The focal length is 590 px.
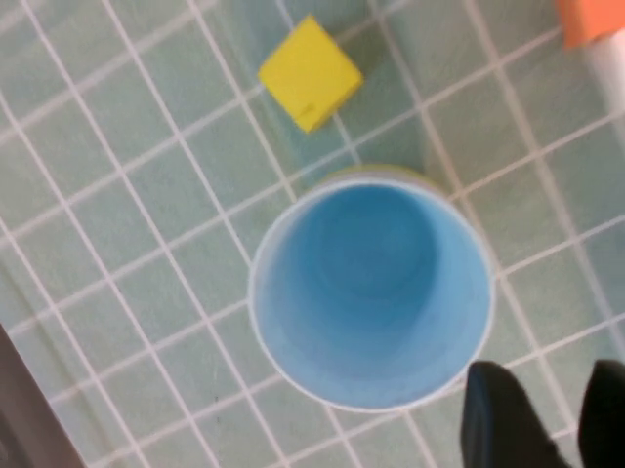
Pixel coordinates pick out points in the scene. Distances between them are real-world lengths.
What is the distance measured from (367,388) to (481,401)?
154mm

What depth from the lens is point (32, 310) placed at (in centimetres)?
38.2

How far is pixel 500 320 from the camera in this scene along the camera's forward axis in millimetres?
341

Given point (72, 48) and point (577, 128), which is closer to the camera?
point (577, 128)

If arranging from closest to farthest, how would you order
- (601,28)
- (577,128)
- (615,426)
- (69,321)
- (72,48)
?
(615,426) < (601,28) < (577,128) < (72,48) < (69,321)

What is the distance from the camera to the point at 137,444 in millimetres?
388

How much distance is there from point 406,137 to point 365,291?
8.9 cm

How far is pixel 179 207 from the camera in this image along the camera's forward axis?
1.164ft

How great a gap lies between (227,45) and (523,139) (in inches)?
6.73

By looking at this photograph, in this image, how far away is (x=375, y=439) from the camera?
365 millimetres

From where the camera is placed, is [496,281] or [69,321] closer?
[496,281]

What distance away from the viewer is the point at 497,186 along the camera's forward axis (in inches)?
12.85

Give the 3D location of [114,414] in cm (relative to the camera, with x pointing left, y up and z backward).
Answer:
(12.4, -11.3, -38.7)

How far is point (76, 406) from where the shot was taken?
39.0 centimetres

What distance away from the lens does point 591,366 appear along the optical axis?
0.339 metres

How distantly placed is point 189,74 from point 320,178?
95mm

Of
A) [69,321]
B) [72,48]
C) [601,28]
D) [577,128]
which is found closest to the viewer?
[601,28]

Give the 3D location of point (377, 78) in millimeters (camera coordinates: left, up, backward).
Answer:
(-39, 90, -322)

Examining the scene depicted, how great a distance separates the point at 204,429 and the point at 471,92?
260 millimetres

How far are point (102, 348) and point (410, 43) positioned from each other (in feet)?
0.862

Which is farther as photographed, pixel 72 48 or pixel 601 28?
pixel 72 48

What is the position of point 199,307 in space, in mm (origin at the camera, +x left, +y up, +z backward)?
(65, -40, -365)

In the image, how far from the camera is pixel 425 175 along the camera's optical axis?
33.0 cm
